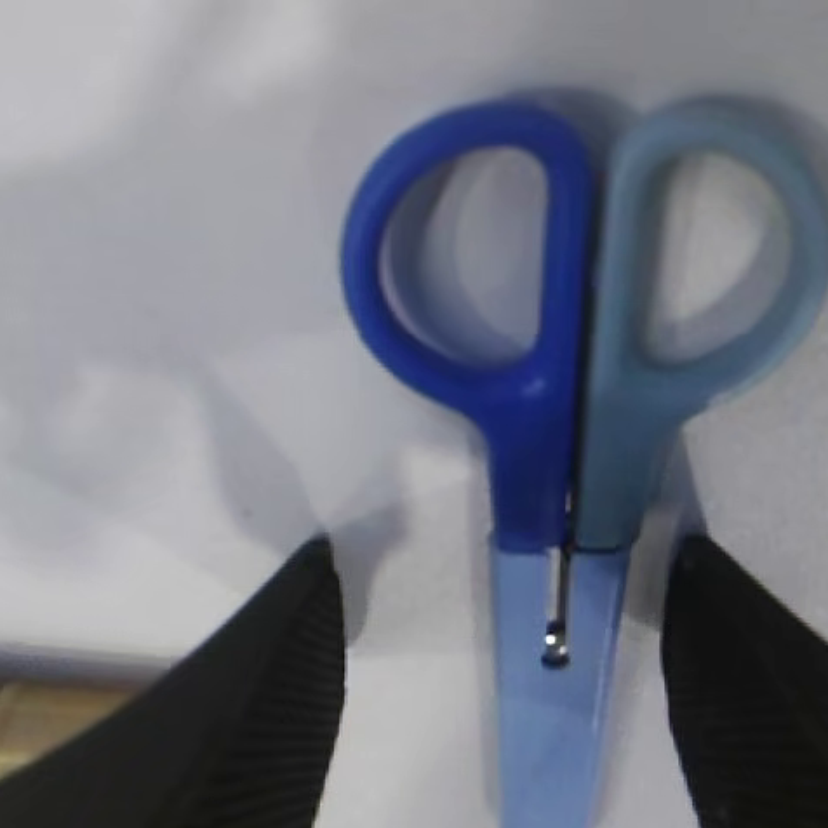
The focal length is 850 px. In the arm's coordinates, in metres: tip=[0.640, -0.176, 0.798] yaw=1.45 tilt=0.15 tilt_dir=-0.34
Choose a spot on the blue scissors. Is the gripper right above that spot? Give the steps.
Blue scissors: pixel (578, 470)
Going straight down, the gripper lands at: (499, 564)
Gap right in the picture ≈ 0.010 m
Gap up in the picture ≈ 0.021 m
Picture right, in the arm's axes = (cos(yaw), sin(yaw)) = (cos(1.45), sin(1.45)) = (0.121, 0.993)
Picture up, in the arm's axes = (-sin(yaw), cos(yaw)) = (-0.993, 0.121)
Move = gap right · picture right + gap up · picture up = 0.010 · (0.121, 0.993) + 0.021 · (-0.993, 0.121) = (-0.020, 0.012) m
New position = tip + move = (0.640, -0.176) + (-0.020, 0.012) = (0.620, -0.164) m
Length of the move = √((-0.020)² + 0.012²) = 0.023 m
Lined up (within 0.02 m)? 0.023 ≥ 0.02, so no
